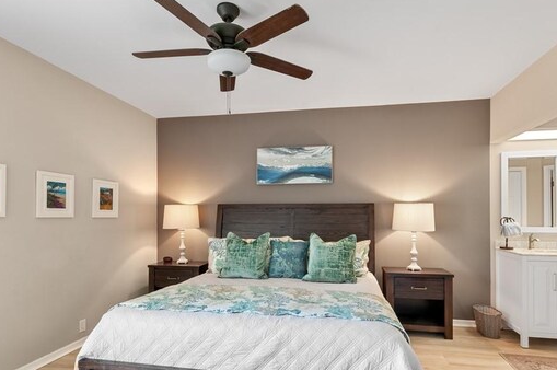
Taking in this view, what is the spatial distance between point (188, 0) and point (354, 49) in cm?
133

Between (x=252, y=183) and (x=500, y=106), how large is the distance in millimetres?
3029

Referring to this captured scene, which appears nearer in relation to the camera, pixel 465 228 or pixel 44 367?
pixel 44 367

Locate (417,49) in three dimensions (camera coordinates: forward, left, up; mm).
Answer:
(2763, -1153, 1113)

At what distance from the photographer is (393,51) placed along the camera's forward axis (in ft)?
9.20

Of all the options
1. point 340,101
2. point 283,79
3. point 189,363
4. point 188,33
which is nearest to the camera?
point 189,363

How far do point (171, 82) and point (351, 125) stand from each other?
7.18 ft

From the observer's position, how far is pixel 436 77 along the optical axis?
3.30 m

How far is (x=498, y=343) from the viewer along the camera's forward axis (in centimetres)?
327

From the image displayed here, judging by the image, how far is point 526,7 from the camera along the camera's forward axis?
86.5 inches

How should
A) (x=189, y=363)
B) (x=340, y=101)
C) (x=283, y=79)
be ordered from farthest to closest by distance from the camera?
(x=340, y=101), (x=283, y=79), (x=189, y=363)

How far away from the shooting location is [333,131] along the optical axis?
14.0 feet

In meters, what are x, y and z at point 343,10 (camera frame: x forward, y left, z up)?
(2.26, -0.43, 1.16)

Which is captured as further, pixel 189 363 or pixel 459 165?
pixel 459 165

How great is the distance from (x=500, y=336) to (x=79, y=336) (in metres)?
4.40

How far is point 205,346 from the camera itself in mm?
1986

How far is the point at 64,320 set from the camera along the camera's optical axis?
10.3 ft

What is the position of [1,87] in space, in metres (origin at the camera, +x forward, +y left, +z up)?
(2.68, 2.16, 0.76)

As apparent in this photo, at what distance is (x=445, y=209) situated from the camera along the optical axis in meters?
3.93

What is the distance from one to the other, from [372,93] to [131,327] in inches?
128

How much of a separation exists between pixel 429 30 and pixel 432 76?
0.90m

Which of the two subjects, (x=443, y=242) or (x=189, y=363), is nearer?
(x=189, y=363)

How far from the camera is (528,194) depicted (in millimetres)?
3772
